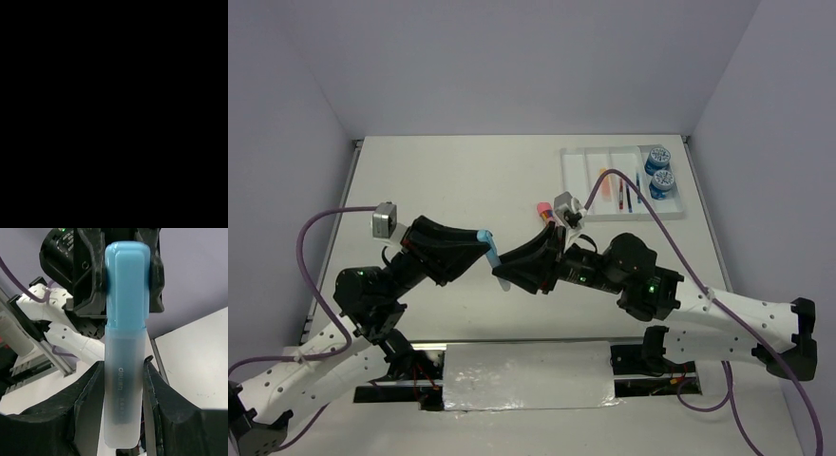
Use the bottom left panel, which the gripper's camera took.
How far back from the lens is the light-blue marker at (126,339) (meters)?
0.132 m
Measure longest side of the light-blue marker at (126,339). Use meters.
0.123 m
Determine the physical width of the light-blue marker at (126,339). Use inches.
0.9 in
